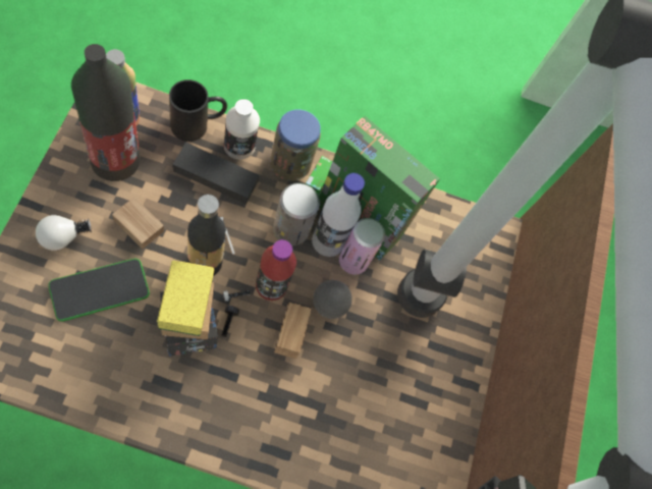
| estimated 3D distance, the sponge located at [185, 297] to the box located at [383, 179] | 35.1 cm |
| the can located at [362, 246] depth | 118.6 cm |
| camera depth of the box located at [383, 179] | 112.5 cm |
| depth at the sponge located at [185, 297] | 107.3 cm |
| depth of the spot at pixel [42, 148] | 203.6 cm |
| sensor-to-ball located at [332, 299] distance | 120.8 cm |
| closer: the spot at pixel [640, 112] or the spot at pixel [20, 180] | the spot at pixel [640, 112] |
